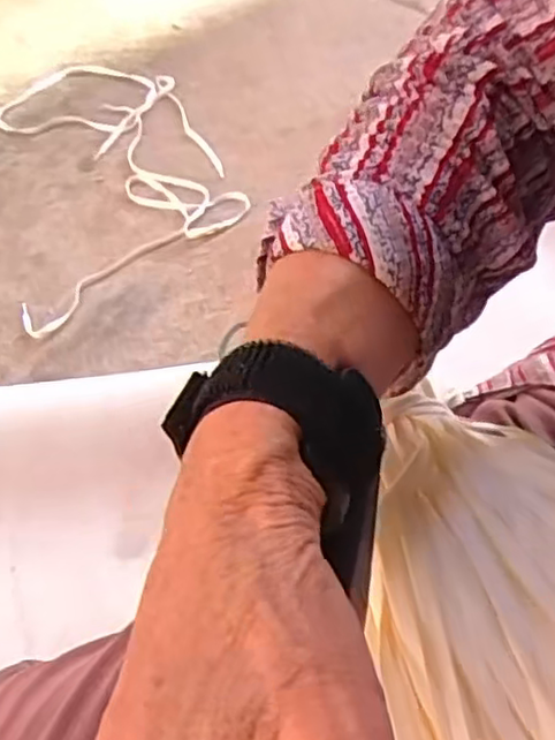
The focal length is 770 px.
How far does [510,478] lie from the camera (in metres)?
0.292

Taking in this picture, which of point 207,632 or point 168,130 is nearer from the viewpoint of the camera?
point 207,632

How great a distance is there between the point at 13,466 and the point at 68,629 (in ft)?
0.540

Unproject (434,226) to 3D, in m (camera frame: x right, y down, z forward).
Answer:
(0.050, -0.046, 0.245)

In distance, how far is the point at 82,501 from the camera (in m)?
0.721

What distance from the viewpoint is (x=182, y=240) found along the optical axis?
100.6 centimetres

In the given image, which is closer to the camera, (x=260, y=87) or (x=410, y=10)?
(x=260, y=87)

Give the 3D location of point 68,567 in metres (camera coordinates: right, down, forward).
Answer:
(-0.188, 0.177, 0.691)

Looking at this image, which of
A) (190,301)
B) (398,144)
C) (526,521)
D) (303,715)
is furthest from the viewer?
(190,301)

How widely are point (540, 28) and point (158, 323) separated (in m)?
0.692

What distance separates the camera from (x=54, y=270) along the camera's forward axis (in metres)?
0.967

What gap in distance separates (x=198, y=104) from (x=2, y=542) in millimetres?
812

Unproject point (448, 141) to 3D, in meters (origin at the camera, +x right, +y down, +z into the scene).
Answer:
(0.055, -0.074, 0.250)

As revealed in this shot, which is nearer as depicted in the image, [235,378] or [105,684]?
[235,378]

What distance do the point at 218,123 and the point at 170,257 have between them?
12.58 inches

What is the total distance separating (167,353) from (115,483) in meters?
0.192

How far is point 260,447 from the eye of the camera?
189mm

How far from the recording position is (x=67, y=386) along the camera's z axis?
0.773 metres

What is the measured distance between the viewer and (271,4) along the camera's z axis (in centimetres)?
144.2

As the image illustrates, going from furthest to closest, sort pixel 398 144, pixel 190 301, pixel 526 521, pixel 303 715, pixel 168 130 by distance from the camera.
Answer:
pixel 168 130, pixel 190 301, pixel 526 521, pixel 398 144, pixel 303 715

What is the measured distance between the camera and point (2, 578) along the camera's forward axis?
675 mm

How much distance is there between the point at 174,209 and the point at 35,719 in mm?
830

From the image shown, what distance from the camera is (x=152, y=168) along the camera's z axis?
1094 mm
